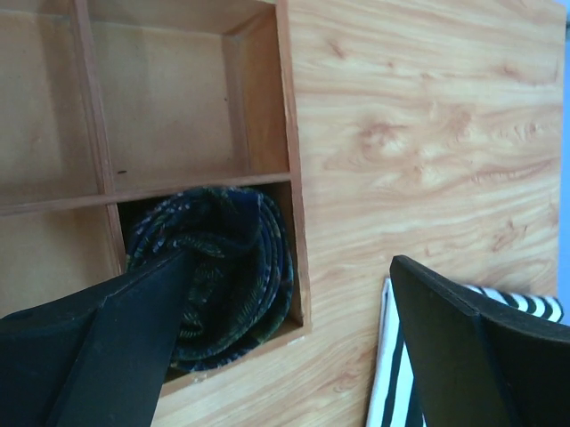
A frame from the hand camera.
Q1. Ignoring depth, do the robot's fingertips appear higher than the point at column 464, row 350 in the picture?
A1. yes

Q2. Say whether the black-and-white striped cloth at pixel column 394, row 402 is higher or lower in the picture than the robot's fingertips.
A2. lower

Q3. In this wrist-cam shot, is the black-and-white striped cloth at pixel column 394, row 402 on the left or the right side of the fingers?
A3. right

